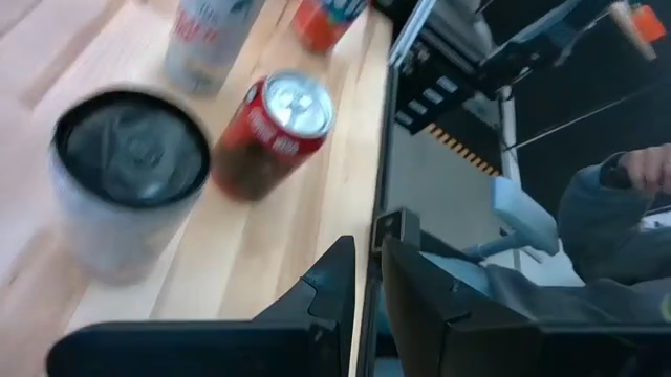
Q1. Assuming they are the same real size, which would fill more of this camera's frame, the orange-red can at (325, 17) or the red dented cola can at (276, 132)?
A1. the red dented cola can

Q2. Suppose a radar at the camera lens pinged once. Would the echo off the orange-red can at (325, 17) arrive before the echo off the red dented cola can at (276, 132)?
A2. no

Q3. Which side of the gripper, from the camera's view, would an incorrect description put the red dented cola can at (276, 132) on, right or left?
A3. right

